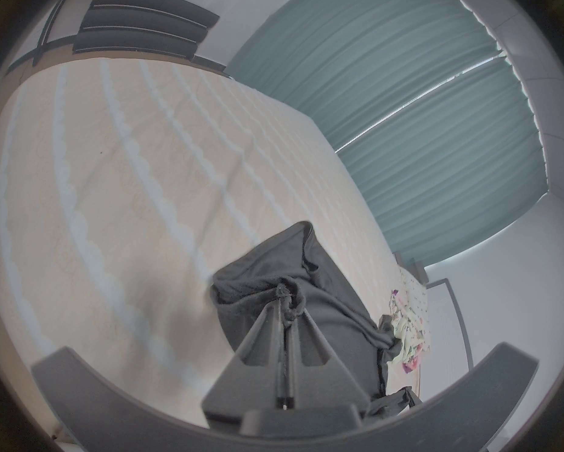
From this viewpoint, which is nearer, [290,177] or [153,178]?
[153,178]

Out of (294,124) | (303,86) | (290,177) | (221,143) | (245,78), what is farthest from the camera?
(245,78)

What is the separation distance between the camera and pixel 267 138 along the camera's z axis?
0.350m

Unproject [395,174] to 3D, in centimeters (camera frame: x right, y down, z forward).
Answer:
(107.2, -47.8, 124.2)

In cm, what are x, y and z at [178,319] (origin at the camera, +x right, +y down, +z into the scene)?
(-8.3, 7.5, 10.1)

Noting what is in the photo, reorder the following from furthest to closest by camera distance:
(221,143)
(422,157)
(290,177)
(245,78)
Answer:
(245,78)
(422,157)
(290,177)
(221,143)

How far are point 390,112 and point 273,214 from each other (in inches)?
61.42

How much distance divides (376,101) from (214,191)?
63.61 inches

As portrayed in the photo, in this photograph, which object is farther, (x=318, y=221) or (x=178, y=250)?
(x=318, y=221)

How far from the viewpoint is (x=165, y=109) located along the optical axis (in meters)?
0.162

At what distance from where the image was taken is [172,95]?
0.179 m

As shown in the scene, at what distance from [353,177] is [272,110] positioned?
3.965 ft

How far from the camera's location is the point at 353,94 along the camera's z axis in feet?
3.506

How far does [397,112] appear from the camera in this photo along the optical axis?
97.6cm

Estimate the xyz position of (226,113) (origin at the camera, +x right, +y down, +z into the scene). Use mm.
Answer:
(-113, -228, 270)

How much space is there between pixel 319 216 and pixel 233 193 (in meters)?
0.228

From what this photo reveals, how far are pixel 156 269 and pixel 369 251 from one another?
687 millimetres

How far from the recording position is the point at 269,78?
1.294 metres

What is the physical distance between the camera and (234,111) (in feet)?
0.967

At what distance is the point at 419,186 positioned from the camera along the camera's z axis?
117.6 centimetres

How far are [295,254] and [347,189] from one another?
654 millimetres

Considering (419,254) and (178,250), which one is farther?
(419,254)

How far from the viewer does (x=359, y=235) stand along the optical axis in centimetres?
57.1
